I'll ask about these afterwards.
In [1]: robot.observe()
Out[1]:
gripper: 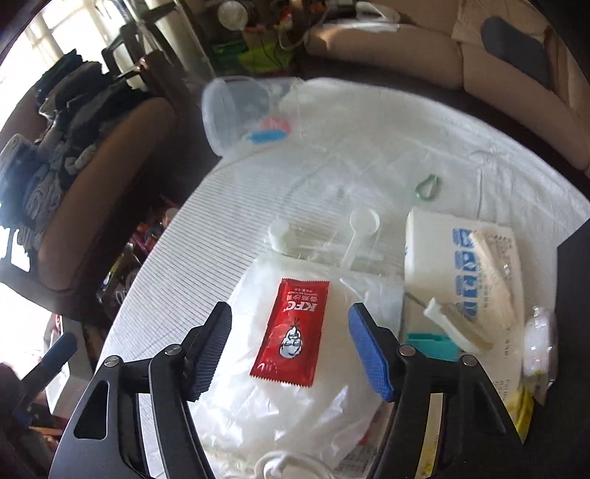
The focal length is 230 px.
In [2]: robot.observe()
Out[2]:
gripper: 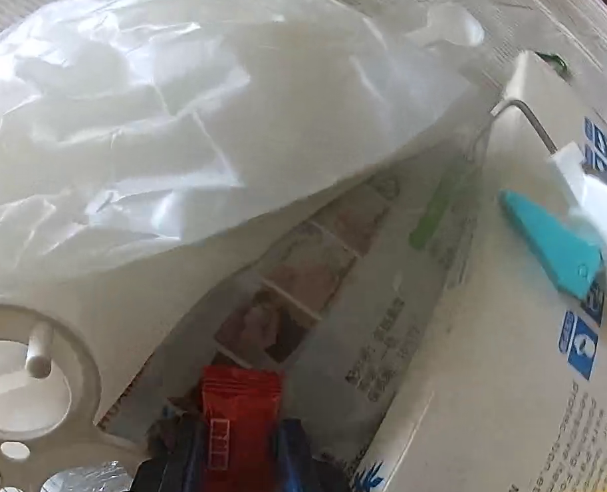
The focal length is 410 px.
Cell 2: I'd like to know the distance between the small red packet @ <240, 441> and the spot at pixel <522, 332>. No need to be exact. 9 centimetres.
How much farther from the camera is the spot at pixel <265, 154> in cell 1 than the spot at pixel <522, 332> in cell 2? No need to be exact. 16 centimetres.
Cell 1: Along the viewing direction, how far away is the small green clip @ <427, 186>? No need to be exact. 21 centimetres.
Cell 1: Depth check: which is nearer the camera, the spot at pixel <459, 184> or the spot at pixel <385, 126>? The spot at pixel <459, 184>.
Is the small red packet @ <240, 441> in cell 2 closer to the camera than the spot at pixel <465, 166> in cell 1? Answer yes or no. Yes.
